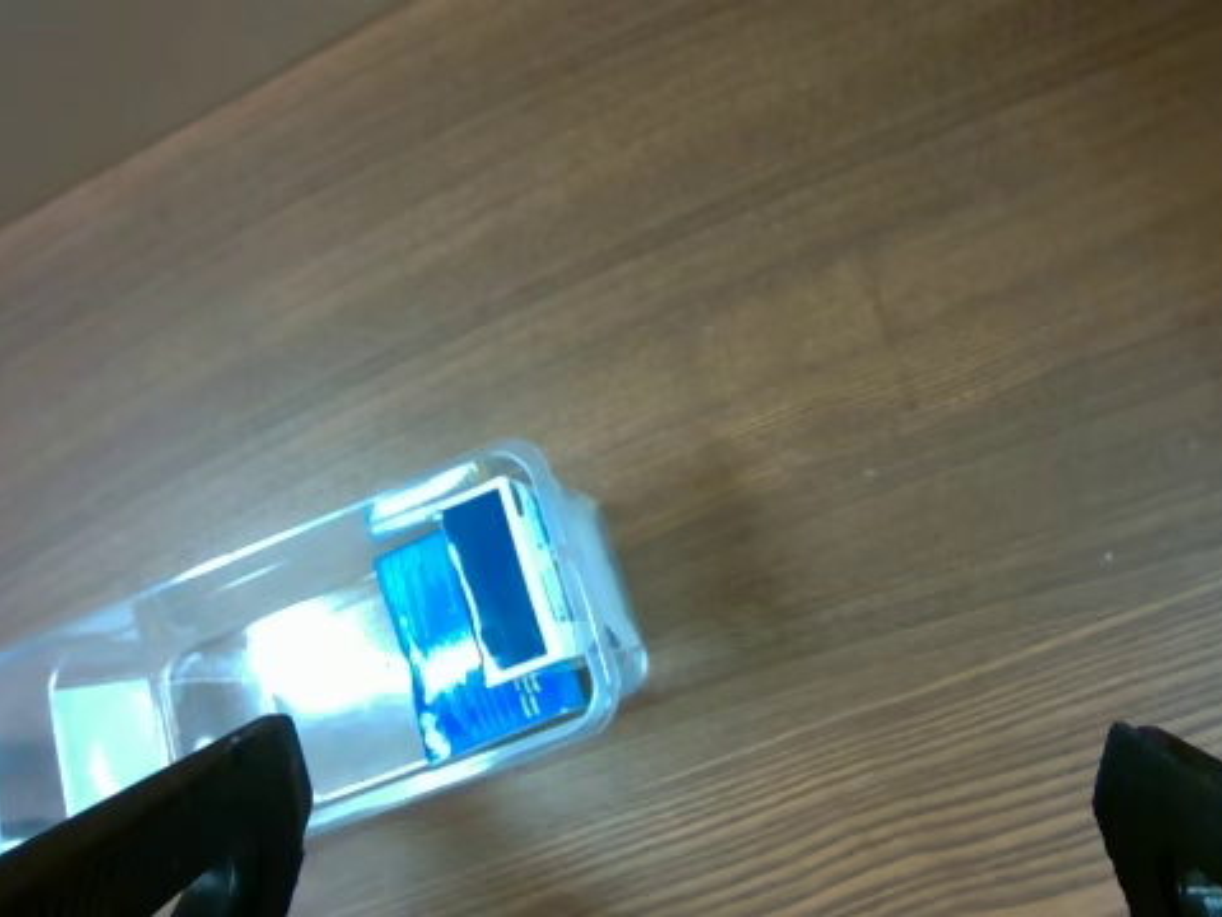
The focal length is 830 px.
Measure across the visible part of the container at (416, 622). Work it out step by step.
Real span ≈ 16.6 cm
Edge pixels: (242, 548), (343, 821)
Span in pixels = √((343 − 242)² + (821 − 548)²) = 291 px
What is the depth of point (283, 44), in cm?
52.8
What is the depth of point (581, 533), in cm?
45.0
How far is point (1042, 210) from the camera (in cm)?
42.8
